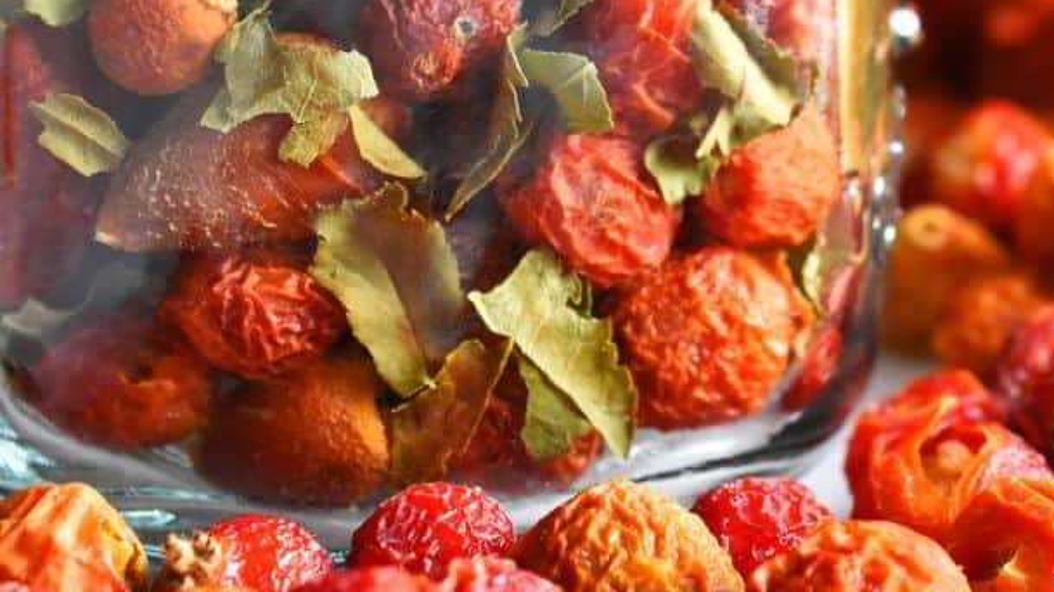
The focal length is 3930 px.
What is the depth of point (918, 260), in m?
0.34
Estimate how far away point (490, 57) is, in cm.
27.9
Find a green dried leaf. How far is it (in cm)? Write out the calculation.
Position in the image: (393, 283)
Edge pixels: (357, 198), (433, 383)
Span in pixels = √((433 − 357)² + (383 − 198)²) = 200 px
Real span ≈ 1.4 cm
Distance from the camera = focal length × real span / span in pixels = 3930 × 1.4 / 200 = 27.5 cm
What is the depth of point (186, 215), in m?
0.28
